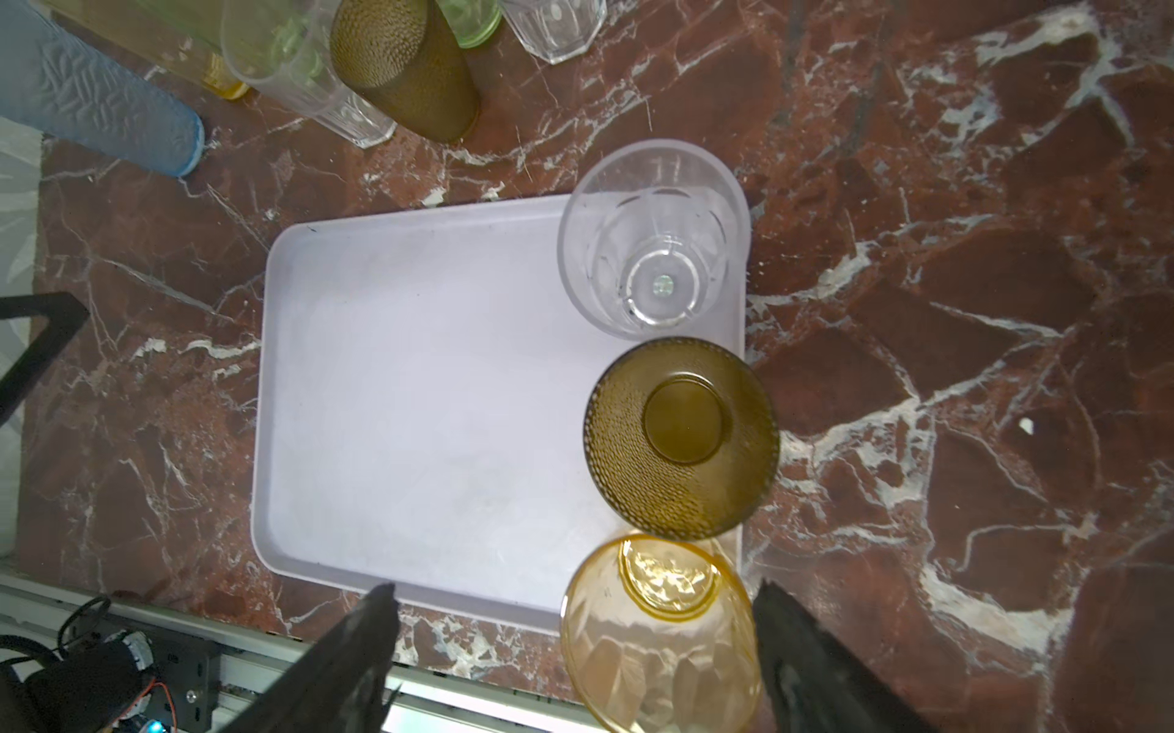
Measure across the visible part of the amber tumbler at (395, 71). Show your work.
Real size: about 8.2 cm
Edge pixels: (335, 71), (468, 71)
Size in the image = 468 - 335 = 133 px
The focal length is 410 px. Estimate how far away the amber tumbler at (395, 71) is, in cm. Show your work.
Distance from the camera = focal length * real size / size in the image = 410 * 8.2 / 133 = 25.3 cm
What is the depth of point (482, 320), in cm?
30.6
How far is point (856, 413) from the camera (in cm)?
23.6
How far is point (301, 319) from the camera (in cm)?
35.6
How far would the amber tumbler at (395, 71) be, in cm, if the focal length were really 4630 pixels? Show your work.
Distance from the camera = focal length * real size / size in the image = 4630 * 8.2 / 133 = 285.5 cm
